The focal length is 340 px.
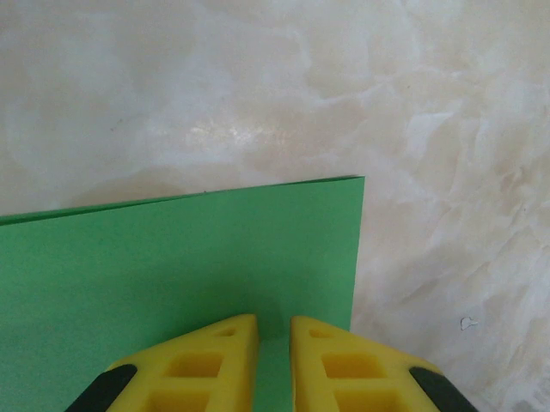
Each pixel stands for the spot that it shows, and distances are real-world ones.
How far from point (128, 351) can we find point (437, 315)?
0.403ft

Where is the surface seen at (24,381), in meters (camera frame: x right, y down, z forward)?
(-0.050, 0.035, 0.068)

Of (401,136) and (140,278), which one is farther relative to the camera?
(401,136)

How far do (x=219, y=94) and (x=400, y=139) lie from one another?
59mm

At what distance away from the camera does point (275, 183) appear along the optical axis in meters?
0.09

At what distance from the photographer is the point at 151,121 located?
0.07 m

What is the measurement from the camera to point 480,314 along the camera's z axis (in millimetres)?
162

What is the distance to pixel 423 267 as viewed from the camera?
0.13 m

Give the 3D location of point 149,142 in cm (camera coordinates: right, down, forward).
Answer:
(-2.4, -1.3, 6.7)

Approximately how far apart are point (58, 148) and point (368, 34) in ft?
0.25

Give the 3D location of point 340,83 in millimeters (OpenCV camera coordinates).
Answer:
(18, -32, 86)

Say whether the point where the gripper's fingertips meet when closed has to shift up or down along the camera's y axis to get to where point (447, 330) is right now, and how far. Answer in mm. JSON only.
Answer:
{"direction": "down", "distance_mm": 20}

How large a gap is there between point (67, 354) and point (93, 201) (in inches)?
1.32

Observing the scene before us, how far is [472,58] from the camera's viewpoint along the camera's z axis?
0.11 m

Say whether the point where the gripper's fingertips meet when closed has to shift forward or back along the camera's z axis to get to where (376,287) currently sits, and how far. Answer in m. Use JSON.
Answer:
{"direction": "forward", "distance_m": 0.022}

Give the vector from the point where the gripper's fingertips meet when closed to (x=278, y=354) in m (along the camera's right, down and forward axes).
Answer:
(0.002, 0.009, 0.007)

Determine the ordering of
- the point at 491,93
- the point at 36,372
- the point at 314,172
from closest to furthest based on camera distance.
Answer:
the point at 36,372 < the point at 314,172 < the point at 491,93

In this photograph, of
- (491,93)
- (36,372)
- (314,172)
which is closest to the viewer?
(36,372)

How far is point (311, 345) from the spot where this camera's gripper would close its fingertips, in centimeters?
2.3

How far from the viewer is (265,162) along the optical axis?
0.08 m

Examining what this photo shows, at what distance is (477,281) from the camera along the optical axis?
0.496 ft

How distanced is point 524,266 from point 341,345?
153 millimetres

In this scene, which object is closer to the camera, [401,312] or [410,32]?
[410,32]

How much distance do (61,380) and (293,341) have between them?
0.170 ft

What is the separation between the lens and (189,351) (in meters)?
0.07

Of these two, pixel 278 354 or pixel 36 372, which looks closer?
pixel 36 372

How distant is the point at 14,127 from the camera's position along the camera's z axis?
0.06 m
